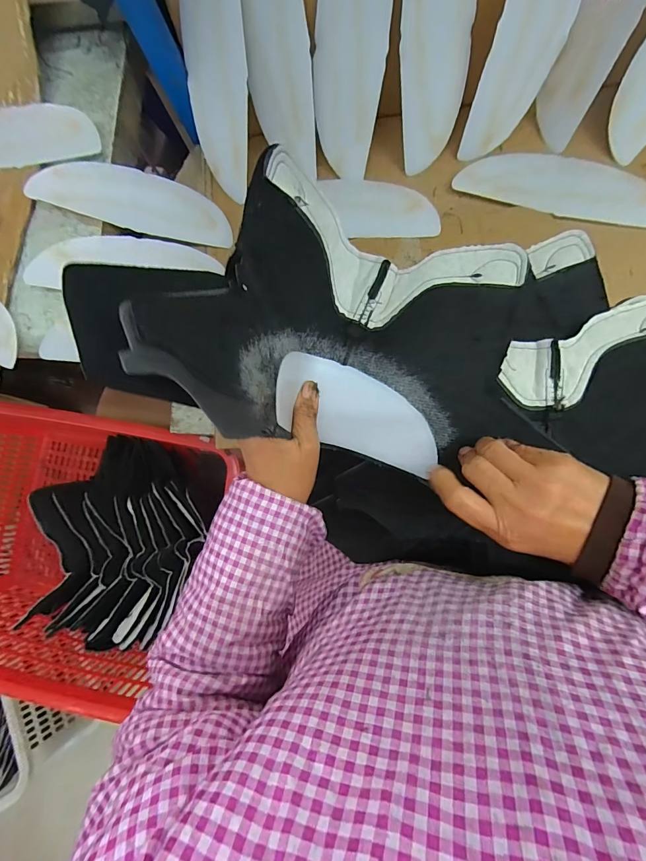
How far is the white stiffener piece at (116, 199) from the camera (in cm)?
45.0
